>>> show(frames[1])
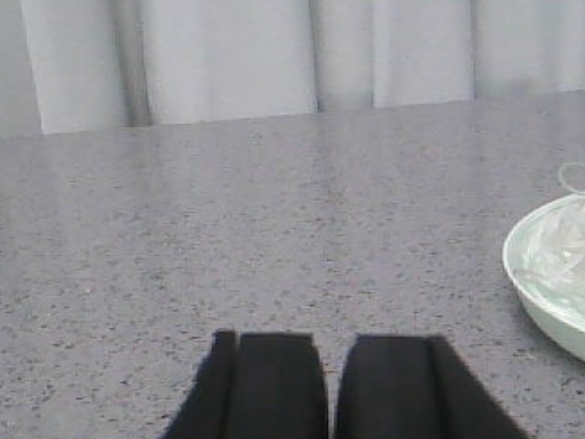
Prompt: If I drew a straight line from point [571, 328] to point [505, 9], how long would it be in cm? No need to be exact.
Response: 46 cm

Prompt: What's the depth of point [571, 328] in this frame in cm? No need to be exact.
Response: 30 cm

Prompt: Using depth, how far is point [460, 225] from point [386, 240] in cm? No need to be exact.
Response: 4 cm

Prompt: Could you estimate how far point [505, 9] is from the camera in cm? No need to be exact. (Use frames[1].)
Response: 71 cm

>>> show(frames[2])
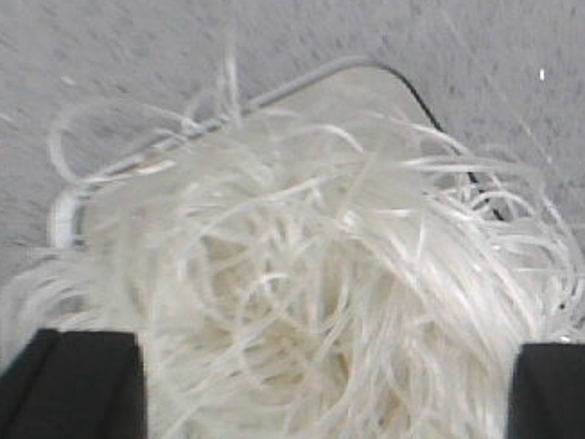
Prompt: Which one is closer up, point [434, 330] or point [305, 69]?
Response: point [434, 330]

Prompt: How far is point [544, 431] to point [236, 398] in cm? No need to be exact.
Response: 19 cm

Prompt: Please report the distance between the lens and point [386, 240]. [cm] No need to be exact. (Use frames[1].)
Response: 45 cm

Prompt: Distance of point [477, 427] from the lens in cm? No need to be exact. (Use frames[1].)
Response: 9 cm

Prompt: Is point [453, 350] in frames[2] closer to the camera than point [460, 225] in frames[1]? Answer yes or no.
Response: yes

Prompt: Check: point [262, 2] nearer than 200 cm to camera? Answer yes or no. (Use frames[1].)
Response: yes

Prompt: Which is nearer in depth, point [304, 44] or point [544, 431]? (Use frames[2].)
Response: point [544, 431]

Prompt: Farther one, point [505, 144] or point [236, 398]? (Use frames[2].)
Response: point [505, 144]

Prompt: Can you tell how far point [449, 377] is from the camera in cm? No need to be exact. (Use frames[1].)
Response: 10 cm

